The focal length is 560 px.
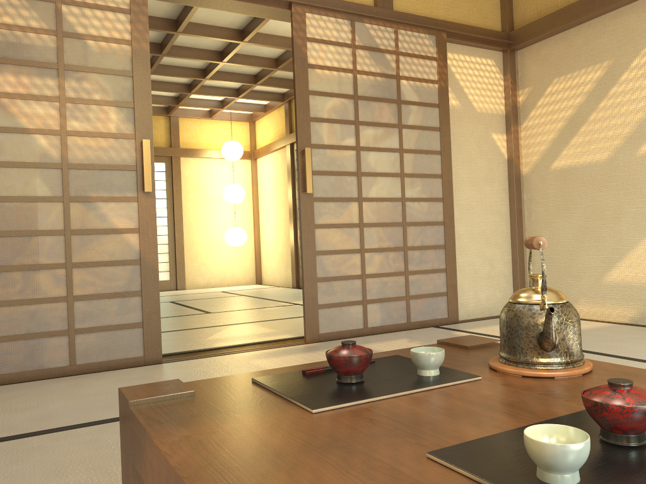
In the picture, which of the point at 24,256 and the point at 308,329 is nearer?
the point at 24,256

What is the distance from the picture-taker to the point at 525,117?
4.71 meters

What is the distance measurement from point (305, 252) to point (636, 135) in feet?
7.97

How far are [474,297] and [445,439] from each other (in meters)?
3.87

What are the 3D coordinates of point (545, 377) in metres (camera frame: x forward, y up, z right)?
(1.16, -0.28, 0.46)

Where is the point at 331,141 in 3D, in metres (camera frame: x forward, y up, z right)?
(3.83, 0.69, 0.06)

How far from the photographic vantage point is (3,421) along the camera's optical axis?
86.3 inches

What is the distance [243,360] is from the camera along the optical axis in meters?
3.20

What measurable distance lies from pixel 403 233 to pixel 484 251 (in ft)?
2.99

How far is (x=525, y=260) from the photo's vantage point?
4.74 m

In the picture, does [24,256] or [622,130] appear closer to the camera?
[24,256]

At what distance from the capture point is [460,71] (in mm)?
4542

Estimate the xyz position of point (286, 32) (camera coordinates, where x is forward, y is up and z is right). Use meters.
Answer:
(6.24, 2.34, -0.41)

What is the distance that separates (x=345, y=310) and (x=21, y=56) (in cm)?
244

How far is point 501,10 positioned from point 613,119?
1441mm

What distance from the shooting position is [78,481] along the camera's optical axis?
1578 millimetres

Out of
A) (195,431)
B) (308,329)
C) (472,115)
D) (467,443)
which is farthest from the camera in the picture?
(472,115)

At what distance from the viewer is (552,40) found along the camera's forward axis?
445cm

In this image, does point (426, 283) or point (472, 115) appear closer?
point (426, 283)

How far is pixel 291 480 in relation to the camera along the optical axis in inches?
27.8

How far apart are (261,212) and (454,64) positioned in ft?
19.0

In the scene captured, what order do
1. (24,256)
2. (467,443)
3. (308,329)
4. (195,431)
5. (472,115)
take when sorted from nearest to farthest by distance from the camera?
(467,443), (195,431), (24,256), (308,329), (472,115)

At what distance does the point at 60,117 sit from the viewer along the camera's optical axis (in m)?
3.03
